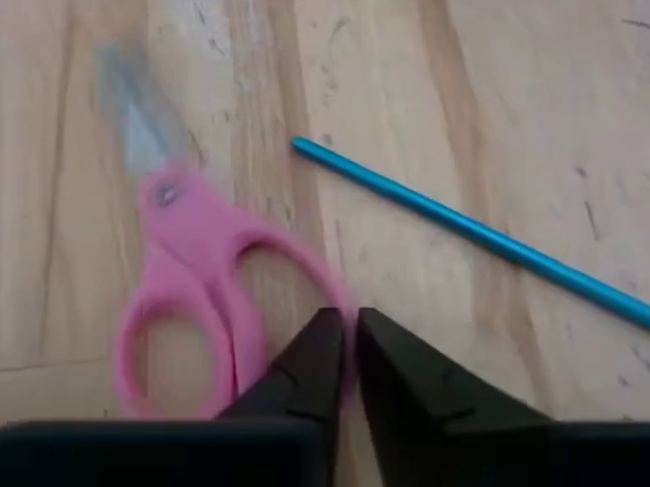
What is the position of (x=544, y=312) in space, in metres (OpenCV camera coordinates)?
(0.049, 0.015, 0.104)

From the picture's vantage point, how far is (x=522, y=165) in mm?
110

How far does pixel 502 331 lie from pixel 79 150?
11.1 centimetres

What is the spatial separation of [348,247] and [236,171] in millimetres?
34

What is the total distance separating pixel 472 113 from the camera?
114 mm

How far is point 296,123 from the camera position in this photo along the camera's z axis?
115 millimetres

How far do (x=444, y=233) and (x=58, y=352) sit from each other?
0.09 metres

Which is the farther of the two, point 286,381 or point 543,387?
point 543,387

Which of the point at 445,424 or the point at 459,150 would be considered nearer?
the point at 445,424

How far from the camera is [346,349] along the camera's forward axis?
0.319 ft

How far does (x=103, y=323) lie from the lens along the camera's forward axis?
104mm

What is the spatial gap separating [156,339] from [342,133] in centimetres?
6.6

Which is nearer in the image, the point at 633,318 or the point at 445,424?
the point at 445,424

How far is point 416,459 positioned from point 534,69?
9.8cm

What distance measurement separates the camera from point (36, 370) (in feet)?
0.33

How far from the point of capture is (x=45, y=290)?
105 mm

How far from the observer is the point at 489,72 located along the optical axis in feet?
0.38

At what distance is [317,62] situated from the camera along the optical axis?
11.9 cm

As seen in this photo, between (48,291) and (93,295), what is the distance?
0.01 m

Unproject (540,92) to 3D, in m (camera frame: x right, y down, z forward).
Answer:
(0.053, -0.037, 0.115)

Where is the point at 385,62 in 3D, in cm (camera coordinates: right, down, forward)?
(1.5, -4.6, 11.8)
